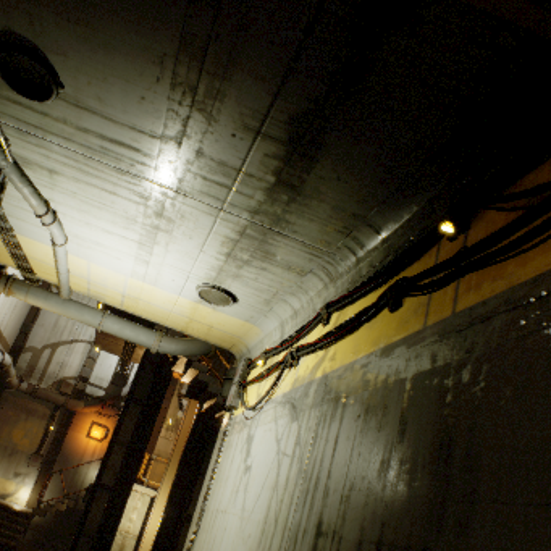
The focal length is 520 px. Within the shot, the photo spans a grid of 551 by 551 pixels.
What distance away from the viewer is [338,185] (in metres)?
6.67

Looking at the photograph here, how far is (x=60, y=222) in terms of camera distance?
30.4 feet

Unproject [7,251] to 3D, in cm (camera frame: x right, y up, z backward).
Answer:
(-623, 58, -1118)

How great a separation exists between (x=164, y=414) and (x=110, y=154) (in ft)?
60.8

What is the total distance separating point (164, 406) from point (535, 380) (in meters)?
21.5

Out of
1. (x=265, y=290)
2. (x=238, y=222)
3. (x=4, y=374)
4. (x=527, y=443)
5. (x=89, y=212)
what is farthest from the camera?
(x=4, y=374)

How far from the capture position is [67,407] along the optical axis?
21.5 metres

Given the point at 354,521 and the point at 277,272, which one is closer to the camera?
the point at 354,521

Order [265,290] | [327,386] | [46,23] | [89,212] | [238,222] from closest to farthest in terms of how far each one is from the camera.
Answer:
[46,23] → [327,386] → [238,222] → [89,212] → [265,290]

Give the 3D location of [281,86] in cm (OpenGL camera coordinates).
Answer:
(1, 190, -553)

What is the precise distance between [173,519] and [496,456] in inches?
592

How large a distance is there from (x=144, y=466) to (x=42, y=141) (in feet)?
55.4

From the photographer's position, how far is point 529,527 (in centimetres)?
328

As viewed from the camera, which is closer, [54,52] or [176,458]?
[54,52]

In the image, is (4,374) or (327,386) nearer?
(327,386)

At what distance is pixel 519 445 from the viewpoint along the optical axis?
3641 millimetres

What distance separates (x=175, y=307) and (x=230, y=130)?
6.12 meters

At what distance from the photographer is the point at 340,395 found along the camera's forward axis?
21.7 ft

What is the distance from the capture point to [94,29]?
17.6 ft

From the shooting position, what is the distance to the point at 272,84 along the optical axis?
5.54m

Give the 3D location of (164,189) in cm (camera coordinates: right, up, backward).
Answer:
(-168, 125, -759)

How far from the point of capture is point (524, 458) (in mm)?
3555

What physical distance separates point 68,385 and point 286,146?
19.8 metres
